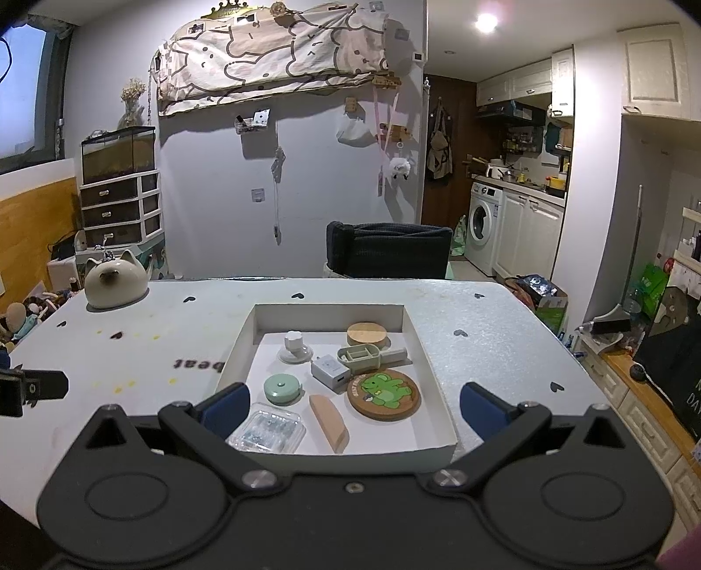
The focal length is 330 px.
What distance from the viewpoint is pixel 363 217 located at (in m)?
1.31

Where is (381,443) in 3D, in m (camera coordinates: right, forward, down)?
(0.027, 0.356, 0.162)

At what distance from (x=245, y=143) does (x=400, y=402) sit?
3.871ft

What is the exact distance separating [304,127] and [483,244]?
2211 millimetres

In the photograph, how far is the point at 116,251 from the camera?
0.98m

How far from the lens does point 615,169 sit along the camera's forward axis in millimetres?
1161

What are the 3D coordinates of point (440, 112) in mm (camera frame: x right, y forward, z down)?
(846, 2847, -1966)

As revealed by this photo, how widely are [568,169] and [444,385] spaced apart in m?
2.02

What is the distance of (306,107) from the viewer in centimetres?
109.4

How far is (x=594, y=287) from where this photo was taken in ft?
4.72

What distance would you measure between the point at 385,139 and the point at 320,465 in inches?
46.87

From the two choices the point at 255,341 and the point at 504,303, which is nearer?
the point at 255,341

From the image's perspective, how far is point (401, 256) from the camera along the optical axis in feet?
3.05

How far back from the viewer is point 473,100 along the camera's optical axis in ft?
9.16

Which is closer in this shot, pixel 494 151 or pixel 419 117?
pixel 419 117

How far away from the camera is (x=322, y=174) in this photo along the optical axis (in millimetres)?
1224

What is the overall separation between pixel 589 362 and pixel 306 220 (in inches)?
64.65

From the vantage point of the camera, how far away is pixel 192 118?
106.2 centimetres

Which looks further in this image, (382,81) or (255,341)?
(382,81)

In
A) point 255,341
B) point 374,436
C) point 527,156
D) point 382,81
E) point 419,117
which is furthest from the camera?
point 527,156

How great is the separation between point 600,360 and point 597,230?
0.69 m

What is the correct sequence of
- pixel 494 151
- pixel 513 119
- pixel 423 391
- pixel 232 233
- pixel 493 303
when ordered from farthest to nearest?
pixel 494 151 → pixel 513 119 → pixel 232 233 → pixel 493 303 → pixel 423 391

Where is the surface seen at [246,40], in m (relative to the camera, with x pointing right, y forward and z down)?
(-0.444, 0.921, -1.043)
